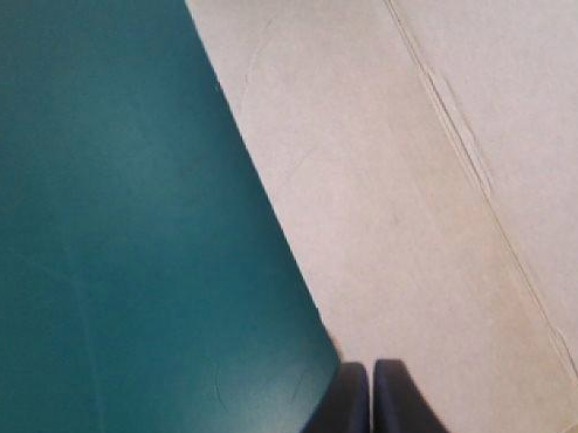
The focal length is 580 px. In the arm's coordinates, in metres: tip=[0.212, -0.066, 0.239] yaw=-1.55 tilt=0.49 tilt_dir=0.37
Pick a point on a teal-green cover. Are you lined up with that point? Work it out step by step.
Teal-green cover: at (165, 356)
Where the gripper would land: (430, 345)
Error right in the image ≈ -0.147 m
Error up in the image ≈ -0.004 m
Image right, in the arm's axes = (cos(yaw), sin(yaw)) = (cos(-1.55), sin(-1.55)) = (0.021, -1.000)
Image up, in the arm's axes = (-sin(yaw), cos(yaw)) = (1.000, 0.021)
Move = error right × image right + error up × image up = -0.147 × (0.021, -1.000) + (-0.004) × (1.000, 0.021) = (-0.007, 0.147) m
Target = tip + move = (0.212, -0.066) + (-0.007, 0.147) = (0.205, 0.081) m
Length of the move = √((-0.007)² + 0.147²) = 0.147 m
Lined up (within 0.02 m)? 0.147 ≥ 0.02, so no
